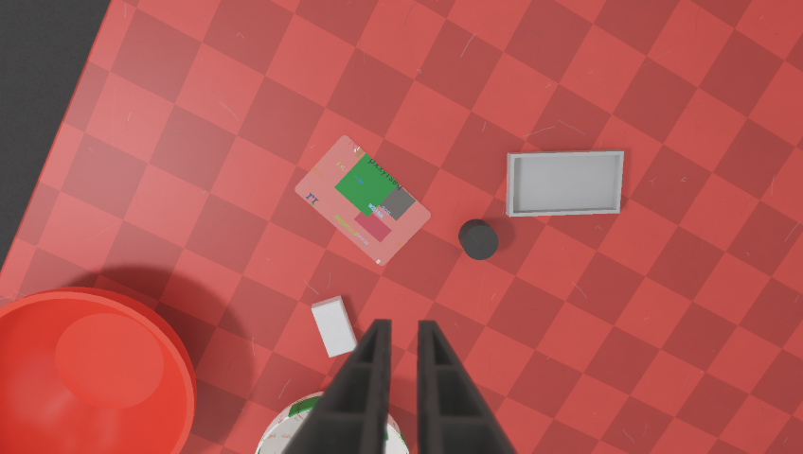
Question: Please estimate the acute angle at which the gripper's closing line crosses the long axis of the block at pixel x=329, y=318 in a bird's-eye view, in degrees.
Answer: 72 deg.

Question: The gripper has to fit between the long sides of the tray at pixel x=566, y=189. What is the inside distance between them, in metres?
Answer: 0.040 metres.

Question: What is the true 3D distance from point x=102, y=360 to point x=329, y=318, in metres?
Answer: 0.170 metres.

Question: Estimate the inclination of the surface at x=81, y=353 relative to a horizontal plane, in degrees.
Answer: 0 deg.

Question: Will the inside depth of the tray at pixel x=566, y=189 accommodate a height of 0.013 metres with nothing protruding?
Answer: No.

